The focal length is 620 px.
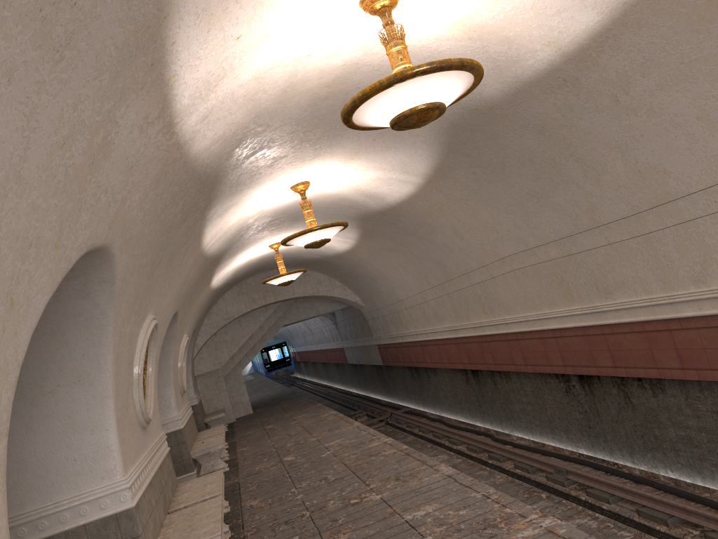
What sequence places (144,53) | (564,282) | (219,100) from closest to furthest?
(144,53)
(219,100)
(564,282)

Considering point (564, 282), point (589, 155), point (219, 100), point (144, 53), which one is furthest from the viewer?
point (564, 282)

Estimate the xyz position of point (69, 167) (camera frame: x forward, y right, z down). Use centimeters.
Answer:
(286, -133, -47)

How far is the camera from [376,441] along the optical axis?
32.0 ft

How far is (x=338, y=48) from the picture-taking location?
487 centimetres

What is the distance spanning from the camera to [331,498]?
7.31m

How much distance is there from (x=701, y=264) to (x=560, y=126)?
1892 mm

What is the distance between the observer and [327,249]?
49.2ft

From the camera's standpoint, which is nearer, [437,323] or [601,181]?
[601,181]

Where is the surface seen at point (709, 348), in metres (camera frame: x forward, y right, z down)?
(6.20, 3.49, 0.79)

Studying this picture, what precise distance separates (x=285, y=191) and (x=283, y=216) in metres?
1.84

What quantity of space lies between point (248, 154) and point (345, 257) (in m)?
9.19

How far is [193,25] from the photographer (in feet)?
10.5

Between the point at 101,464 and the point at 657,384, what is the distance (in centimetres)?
602

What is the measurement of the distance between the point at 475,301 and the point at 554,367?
2.32 metres

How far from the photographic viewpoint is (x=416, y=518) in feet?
18.9

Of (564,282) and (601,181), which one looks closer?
(601,181)

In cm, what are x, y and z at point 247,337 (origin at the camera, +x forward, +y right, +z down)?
(1876, -337, 206)

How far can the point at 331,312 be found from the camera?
23.0 m

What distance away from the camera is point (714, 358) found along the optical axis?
20.2ft

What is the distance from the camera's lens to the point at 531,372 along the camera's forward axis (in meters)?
10.2

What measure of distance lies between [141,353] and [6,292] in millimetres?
4043
